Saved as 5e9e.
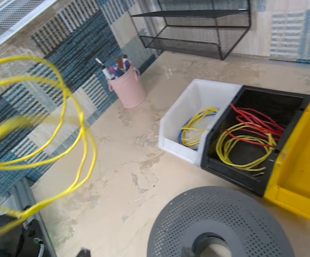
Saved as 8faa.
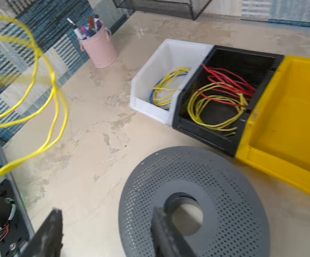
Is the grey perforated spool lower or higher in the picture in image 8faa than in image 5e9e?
higher
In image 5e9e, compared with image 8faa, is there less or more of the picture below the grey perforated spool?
less
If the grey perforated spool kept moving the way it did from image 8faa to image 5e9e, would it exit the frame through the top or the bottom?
the bottom
